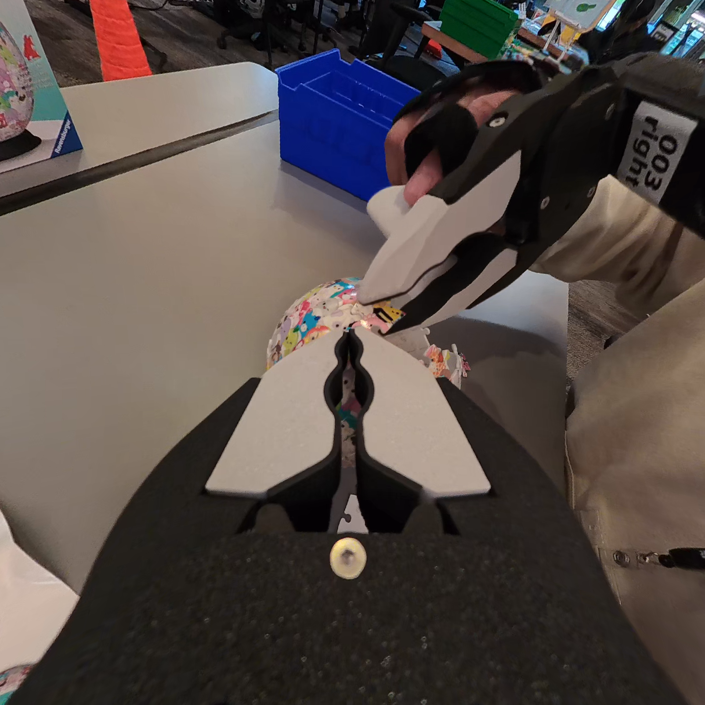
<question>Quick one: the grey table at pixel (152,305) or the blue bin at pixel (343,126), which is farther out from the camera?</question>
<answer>the blue bin</answer>
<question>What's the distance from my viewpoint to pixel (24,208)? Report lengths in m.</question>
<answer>0.278 m</answer>
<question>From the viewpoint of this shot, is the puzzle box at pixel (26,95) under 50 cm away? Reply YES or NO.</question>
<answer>YES</answer>
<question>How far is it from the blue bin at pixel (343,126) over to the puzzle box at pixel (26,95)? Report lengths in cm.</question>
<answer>31.7 cm</answer>
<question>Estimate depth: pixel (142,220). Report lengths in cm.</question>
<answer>31.3 cm</answer>
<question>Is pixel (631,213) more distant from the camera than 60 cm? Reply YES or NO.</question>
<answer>NO</answer>
